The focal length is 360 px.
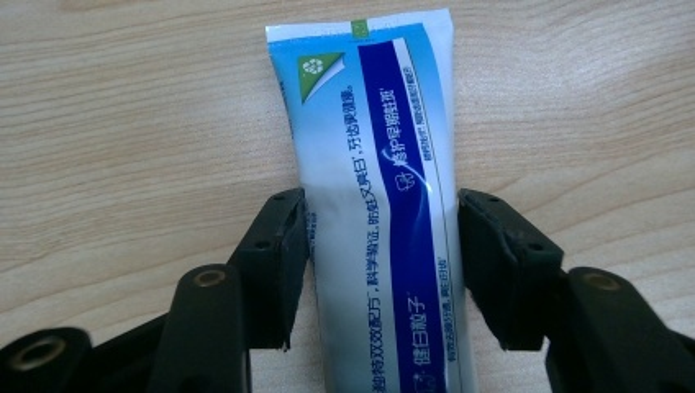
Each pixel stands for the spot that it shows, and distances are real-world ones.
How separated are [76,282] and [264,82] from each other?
0.313 feet

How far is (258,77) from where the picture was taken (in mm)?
124

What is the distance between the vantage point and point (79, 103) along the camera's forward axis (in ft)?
0.422

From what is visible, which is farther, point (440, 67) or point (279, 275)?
point (440, 67)

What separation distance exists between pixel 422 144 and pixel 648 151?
7.7 cm

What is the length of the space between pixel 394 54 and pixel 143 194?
3.78 inches

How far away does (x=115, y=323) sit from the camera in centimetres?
12.0

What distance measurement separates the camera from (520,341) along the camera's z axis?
0.237 ft

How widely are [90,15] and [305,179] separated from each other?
0.111 meters

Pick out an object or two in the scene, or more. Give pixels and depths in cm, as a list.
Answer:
- toothpaste tube (377, 203): 9.4 cm

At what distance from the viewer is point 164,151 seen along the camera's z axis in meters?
0.124

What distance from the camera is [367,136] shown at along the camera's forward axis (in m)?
0.096

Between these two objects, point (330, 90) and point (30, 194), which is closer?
point (330, 90)

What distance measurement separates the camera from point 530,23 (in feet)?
0.385

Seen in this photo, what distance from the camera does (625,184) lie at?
0.362ft

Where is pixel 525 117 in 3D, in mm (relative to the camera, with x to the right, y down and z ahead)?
(58, -26, 115)

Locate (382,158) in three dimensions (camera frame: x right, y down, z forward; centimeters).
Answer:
(0.9, -1.0, 9.4)

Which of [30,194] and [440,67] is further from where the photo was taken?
[30,194]
